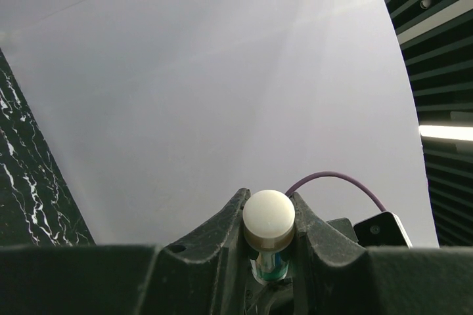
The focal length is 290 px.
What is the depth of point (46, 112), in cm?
74.5
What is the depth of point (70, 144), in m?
0.760
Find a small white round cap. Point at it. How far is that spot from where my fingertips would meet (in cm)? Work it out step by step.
Where the fingertips would meet: at (268, 194), depth ~ 14.9 cm
Small white round cap: at (269, 214), depth ~ 10.8 cm
Forward = object depth - fingertip depth = 10.8 - 14.9 = -4.1 cm
Right of the fingertips ~ 0.1 cm
Down from the fingertips ~ 0.3 cm
Total distance = sqrt(forward**2 + right**2 + down**2) = sqrt((-4.1)**2 + 0.1**2 + 0.3**2) = 4.1 cm
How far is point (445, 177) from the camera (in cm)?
302.8
